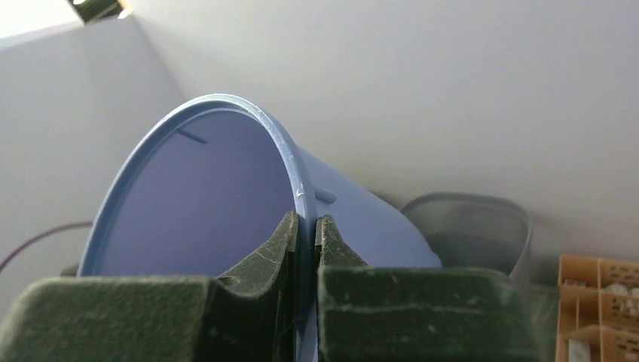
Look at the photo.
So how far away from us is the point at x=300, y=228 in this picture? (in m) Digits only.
0.117
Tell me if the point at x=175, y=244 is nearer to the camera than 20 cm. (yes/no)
No
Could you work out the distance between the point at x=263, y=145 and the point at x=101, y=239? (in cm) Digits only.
14.7
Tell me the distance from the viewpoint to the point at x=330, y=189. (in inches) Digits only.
6.5
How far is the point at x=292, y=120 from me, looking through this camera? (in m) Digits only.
0.815
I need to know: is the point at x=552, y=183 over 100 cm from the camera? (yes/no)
No
